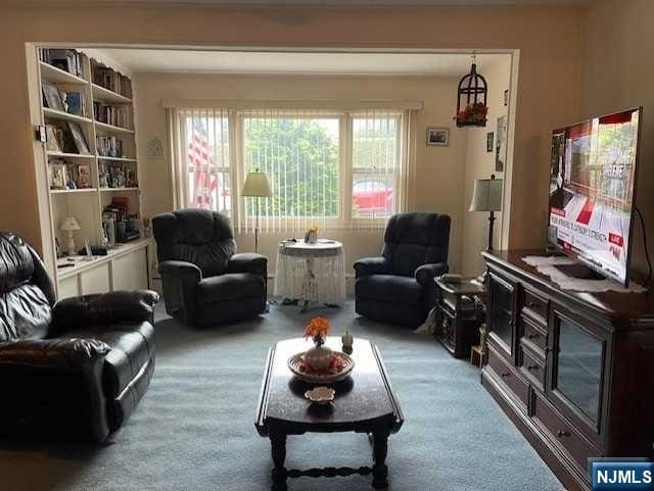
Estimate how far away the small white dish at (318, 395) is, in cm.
200.2
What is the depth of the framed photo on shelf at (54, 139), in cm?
370.9
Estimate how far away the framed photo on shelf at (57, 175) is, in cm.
376.8
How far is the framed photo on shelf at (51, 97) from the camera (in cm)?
363.0
